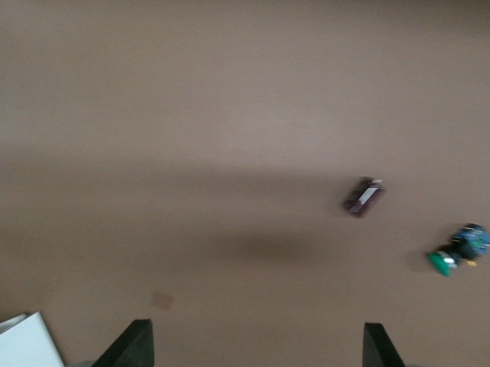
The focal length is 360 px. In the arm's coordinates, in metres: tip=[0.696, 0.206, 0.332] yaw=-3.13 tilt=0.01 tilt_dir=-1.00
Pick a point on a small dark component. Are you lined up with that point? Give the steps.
Small dark component: at (364, 197)
Where the gripper would land: (276, 216)
Error right in the image ≈ 0.115 m
Error up in the image ≈ 0.028 m
Image right, in the arm's axes = (cos(yaw), sin(yaw)) = (cos(-3.13), sin(-3.13)) = (-1.000, -0.012)
Image up, in the arm's axes = (-sin(yaw), cos(yaw)) = (0.012, -1.000)
Move = error right * image right + error up * image up = 0.115 * (-1.000, -0.012) + 0.028 * (0.012, -1.000) = (-0.115, -0.029) m
Goal = tip + move = (0.696, 0.206) + (-0.115, -0.029) = (0.581, 0.177) m
Length of the move = sqrt((-0.115)^2 + (-0.029)^2) = 0.119 m
Lined up (within 0.02 m)? 0.119 >= 0.02, so no
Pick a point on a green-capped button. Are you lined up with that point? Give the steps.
Green-capped button: at (457, 251)
Where the gripper would land: (276, 216)
Error right in the image ≈ 0.241 m
Error up in the image ≈ -0.046 m
Image right, in the arm's axes = (cos(yaw), sin(yaw)) = (cos(-3.13), sin(-3.13)) = (-1.000, -0.012)
Image up, in the arm's axes = (-sin(yaw), cos(yaw)) = (0.012, -1.000)
Move = error right * image right + error up * image up = 0.241 * (-1.000, -0.012) + (-0.046) * (0.012, -1.000) = (-0.242, 0.043) m
Goal = tip + move = (0.696, 0.206) + (-0.242, 0.043) = (0.454, 0.249) m
Length of the move = sqrt((-0.242)^2 + 0.043^2) = 0.246 m
Lined up (within 0.02 m)? 0.246 >= 0.02, so no
